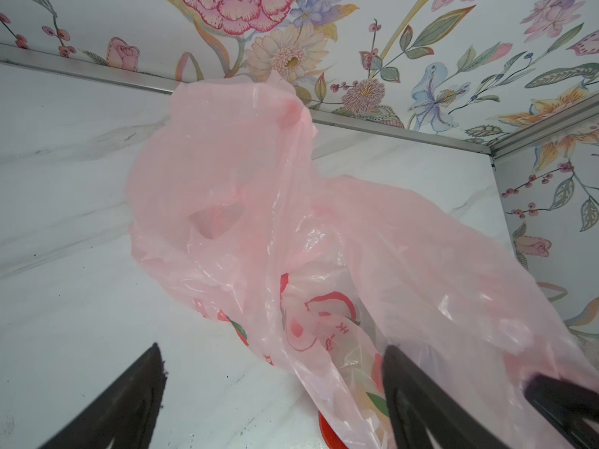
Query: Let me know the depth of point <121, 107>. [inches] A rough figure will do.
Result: About 14 inches from the camera.
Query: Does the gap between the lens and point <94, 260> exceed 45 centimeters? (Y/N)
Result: N.
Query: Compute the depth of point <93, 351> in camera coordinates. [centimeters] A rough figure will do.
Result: It's 29 centimeters away.
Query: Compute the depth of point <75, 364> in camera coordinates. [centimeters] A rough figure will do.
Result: Looks like 28 centimeters.
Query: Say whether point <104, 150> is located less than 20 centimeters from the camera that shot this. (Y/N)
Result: N.
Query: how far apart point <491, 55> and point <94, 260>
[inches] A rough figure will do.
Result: About 28 inches.
